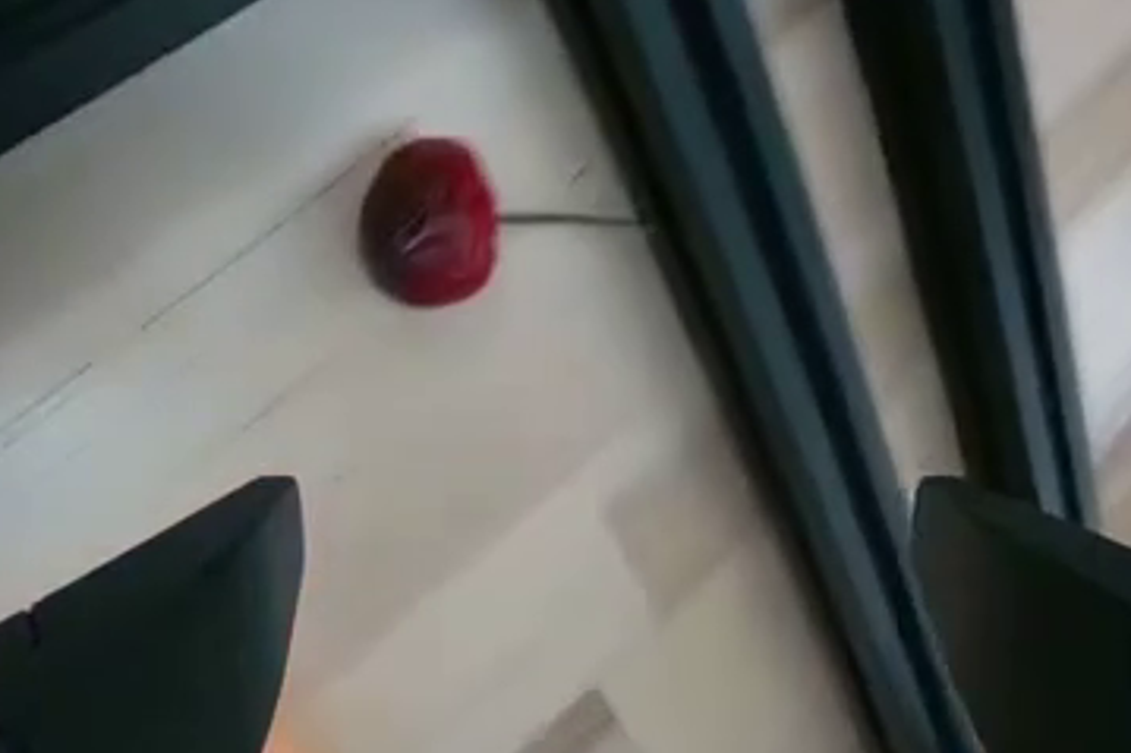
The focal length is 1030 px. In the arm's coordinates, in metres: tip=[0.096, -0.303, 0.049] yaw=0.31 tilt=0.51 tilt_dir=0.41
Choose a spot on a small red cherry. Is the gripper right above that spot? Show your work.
Small red cherry: at (430, 203)
Going straight down, the gripper lands at: (426, 367)
Error right in the picture ≈ -0.006 m
Error up in the picture ≈ 0.028 m
Picture right, in the arm's axes = (cos(yaw), sin(yaw)) = (cos(0.31), sin(0.31)) = (0.952, 0.305)
Picture up, in the arm's axes = (-sin(yaw), cos(yaw)) = (-0.305, 0.952)
Move = error right · picture right + error up · picture up = -0.006 · (0.952, 0.305) + 0.028 · (-0.305, 0.952) = (-0.014, 0.025) m
New position = tip + move = (0.096, -0.303) + (-0.014, 0.025) = (0.082, -0.278) m
Length of the move = √((-0.014)² + 0.025²) = 0.029 m
Lined up (within 0.02 m)? 0.029 ≥ 0.02, so no
